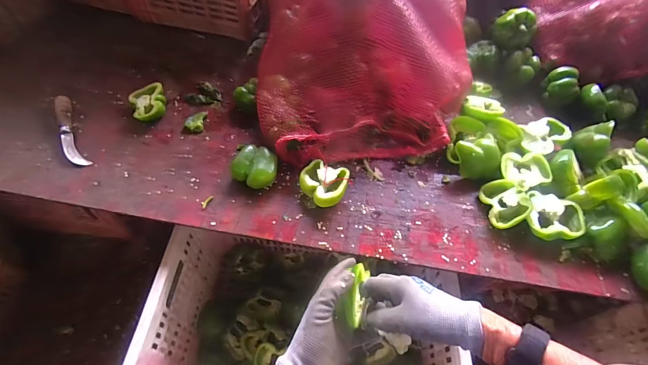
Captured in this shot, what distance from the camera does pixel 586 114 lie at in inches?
27.77

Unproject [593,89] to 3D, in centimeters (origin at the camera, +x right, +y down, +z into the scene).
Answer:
(57.6, -19.9, 70.1)

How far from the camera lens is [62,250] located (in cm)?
86.8

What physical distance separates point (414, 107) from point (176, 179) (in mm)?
458

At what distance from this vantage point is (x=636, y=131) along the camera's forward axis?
707 mm

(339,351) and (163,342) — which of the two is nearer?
(339,351)

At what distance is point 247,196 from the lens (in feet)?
1.845

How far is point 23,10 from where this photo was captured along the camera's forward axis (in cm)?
90.5

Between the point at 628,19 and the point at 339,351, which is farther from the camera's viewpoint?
the point at 628,19

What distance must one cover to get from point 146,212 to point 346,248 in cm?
33.5

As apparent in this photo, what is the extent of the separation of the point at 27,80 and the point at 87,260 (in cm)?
46.9

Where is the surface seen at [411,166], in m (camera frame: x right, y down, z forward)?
(0.172, -0.031, 0.641)

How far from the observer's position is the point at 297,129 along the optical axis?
57.6 centimetres

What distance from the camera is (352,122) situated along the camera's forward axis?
613 millimetres

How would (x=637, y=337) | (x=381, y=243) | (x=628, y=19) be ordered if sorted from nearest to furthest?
1. (x=381, y=243)
2. (x=637, y=337)
3. (x=628, y=19)

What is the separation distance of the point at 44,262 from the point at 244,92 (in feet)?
2.310

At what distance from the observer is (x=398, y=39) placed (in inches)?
23.71

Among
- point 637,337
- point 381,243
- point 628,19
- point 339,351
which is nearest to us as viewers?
point 339,351

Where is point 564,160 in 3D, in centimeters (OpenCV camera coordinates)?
(42.3, -3.9, 57.7)

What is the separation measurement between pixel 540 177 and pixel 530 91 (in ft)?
0.919

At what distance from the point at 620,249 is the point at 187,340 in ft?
2.598

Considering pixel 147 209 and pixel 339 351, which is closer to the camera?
pixel 339 351

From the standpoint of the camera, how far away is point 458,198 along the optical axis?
0.606 meters
